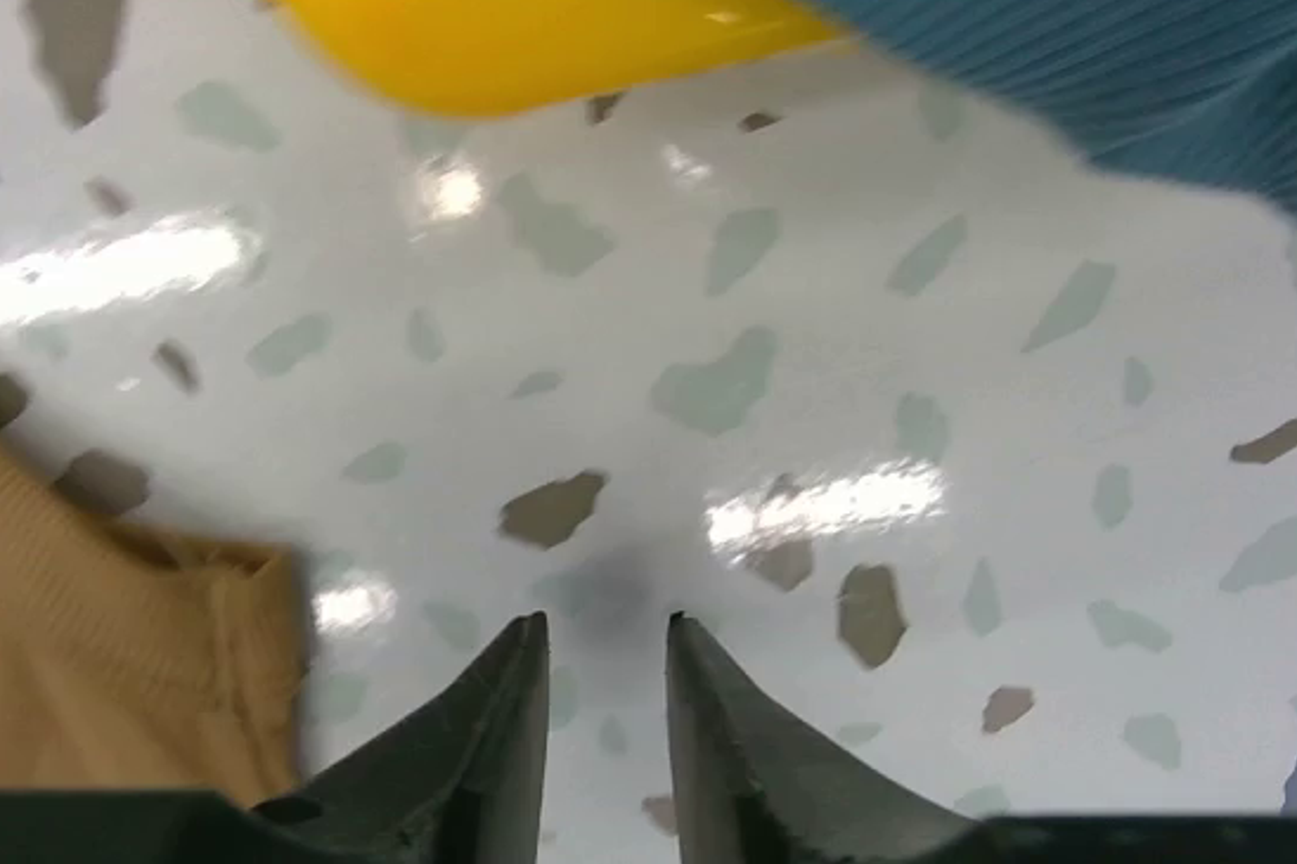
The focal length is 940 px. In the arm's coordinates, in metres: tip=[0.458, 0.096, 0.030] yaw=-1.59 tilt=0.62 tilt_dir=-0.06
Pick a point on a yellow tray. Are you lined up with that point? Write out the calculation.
Yellow tray: pixel (448, 34)
Where the gripper would land, going straight down: (602, 606)
Gap right in the image: about -0.014 m
Gap up in the image: about 0.076 m
Image right, in the arm's axes = (cos(yaw), sin(yaw)) = (cos(-1.59), sin(-1.59)) = (-0.019, -1.000)
Image up, in the arm's axes = (-sin(yaw), cos(yaw)) = (1.000, -0.019)
Move = gap right * image right + gap up * image up = -0.014 * (-0.019, -1.000) + 0.076 * (1.000, -0.019) = (0.076, 0.013) m
Goal = tip + move = (0.458, 0.096) + (0.076, 0.013) = (0.534, 0.109) m
Distance to move = sqrt(0.076^2 + 0.013^2) = 0.077 m
Lined up (within 0.02 m)? 0.077 >= 0.02, so no
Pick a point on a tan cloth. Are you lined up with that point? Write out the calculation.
Tan cloth: pixel (29, 642)
Where the gripper would land, going straight down: (602, 606)
Gap right in the image: about -0.097 m
Gap up in the image: about -0.004 m
Image right, in the arm's axes = (cos(yaw), sin(yaw)) = (cos(-1.59), sin(-1.59)) = (-0.019, -1.000)
Image up, in the arm's axes = (-sin(yaw), cos(yaw)) = (1.000, -0.019)
Move = gap right * image right + gap up * image up = -0.097 * (-0.019, -1.000) + (-0.004) * (1.000, -0.019) = (-0.002, 0.097) m
Goal = tip + move = (0.458, 0.096) + (-0.002, 0.097) = (0.456, 0.193) m
Distance to move = sqrt((-0.002)^2 + 0.097^2) = 0.097 m
Lined up (within 0.02 m)? 0.097 >= 0.02, so no
